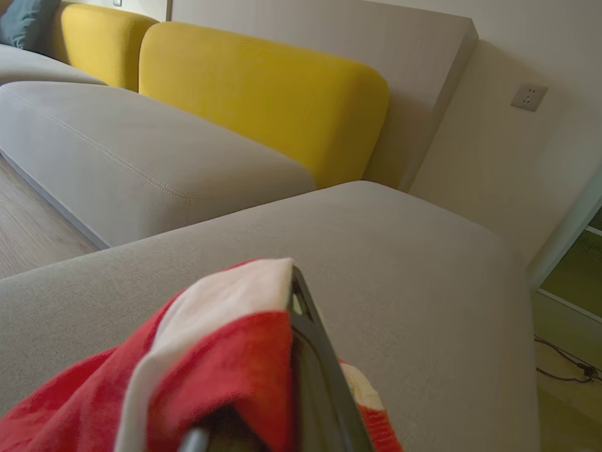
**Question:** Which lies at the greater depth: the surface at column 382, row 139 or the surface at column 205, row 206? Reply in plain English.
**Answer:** The surface at column 382, row 139, I'd say.

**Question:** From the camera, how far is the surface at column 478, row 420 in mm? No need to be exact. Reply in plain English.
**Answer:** 290 millimeters, roughly.

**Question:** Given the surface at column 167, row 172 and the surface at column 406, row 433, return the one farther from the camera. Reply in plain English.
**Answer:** The surface at column 167, row 172, I'd say.

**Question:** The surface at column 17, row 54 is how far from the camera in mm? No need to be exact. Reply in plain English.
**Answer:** The camera is 1334 millimeters from the surface at column 17, row 54.

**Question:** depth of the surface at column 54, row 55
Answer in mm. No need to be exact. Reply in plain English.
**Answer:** 1664 millimeters.

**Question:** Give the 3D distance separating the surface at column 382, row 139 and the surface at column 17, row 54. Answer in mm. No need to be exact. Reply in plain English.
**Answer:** I get 1741 millimeters.

